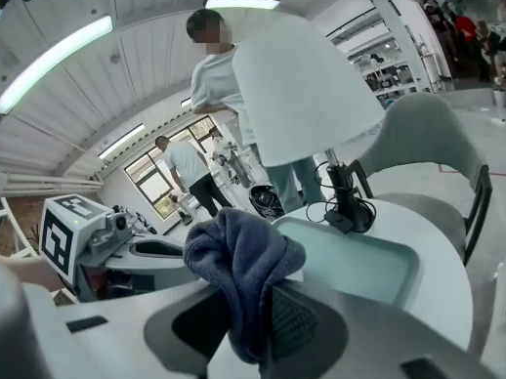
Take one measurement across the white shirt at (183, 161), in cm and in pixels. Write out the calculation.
Physical span ≈ 33.1 cm
Edge pixels: (176, 168), (197, 151)
Span in the image = √((197 − 176)² + (168 − 151)²) = 27 px
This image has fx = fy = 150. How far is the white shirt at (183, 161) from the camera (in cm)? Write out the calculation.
Depth = focal length × physical span ÷ span in the image = 150 × 33.1 ÷ 27 = 183.9 cm
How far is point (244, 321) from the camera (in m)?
0.083
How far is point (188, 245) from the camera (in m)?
0.096
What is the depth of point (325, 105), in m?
0.128
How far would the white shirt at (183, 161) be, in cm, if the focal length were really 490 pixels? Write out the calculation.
Depth = focal length × physical span ÷ span in the image = 490 × 33.1 ÷ 27 = 600.7 cm
